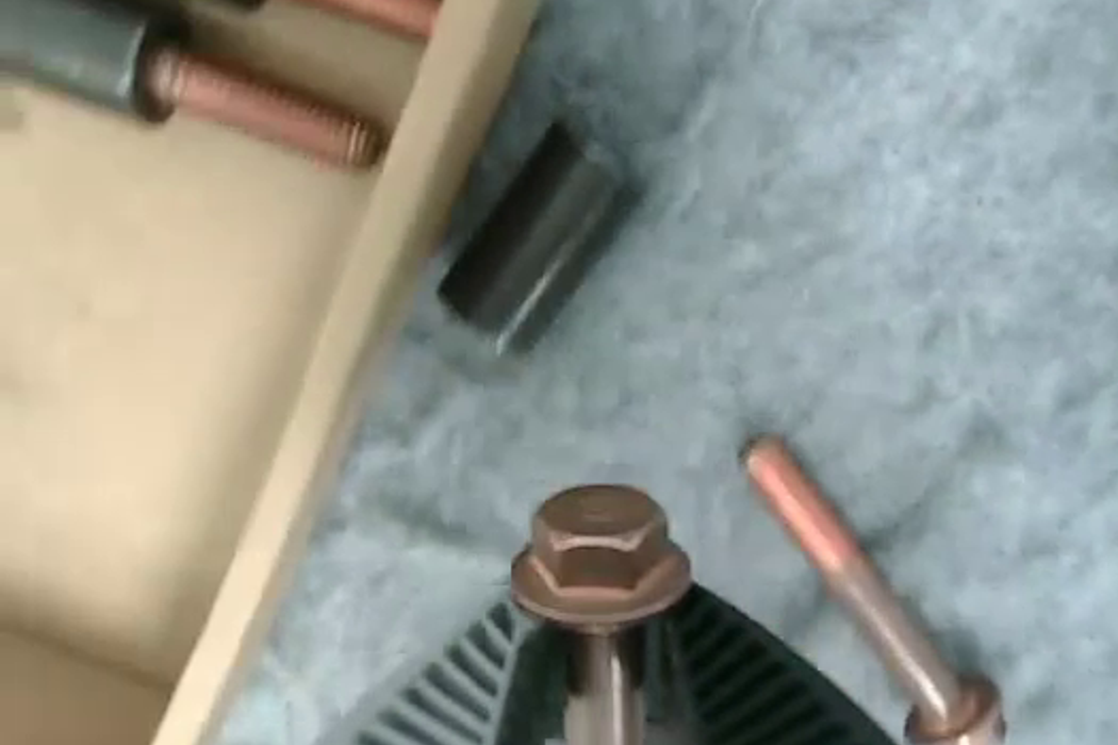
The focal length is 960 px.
<question>Teleop here, how wide is the spare sleeve so I can set the jaws? (in cm)</question>
<answer>Approx. 1.8 cm</answer>
<question>What's the range from the camera to the loose bolt? (in cm)</question>
<answer>Approx. 18.4 cm</answer>
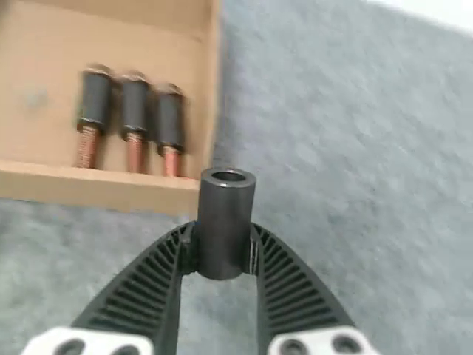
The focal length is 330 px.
<question>Teleop here, how wide is the dark sleeve so I can set the jaws? (in cm)</question>
<answer>Approx. 1.9 cm</answer>
<question>What's the range from the camera to the cardboard box? (in cm)</question>
<answer>Approx. 16.7 cm</answer>
